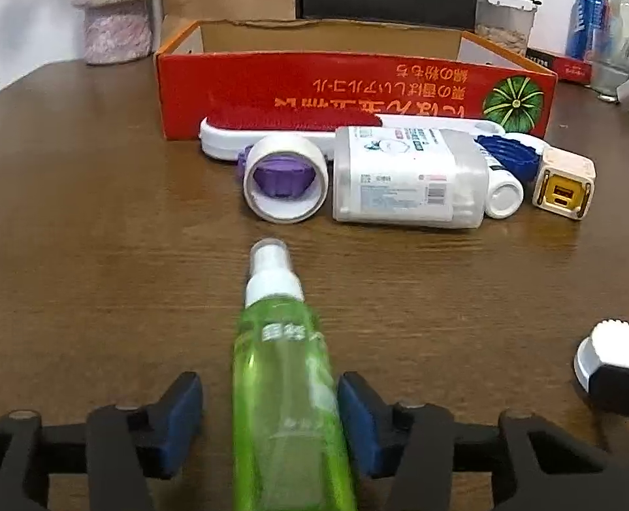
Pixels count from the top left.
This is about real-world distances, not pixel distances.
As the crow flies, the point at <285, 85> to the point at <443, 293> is 20 centimeters.
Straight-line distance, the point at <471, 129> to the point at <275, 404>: 30 centimeters.
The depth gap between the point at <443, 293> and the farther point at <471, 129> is 14 centimeters.
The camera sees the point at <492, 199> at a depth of 28 centimeters.
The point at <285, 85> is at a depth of 34 centimeters.
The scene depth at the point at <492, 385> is 18 centimeters.
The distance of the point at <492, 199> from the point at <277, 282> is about 16 centimeters.
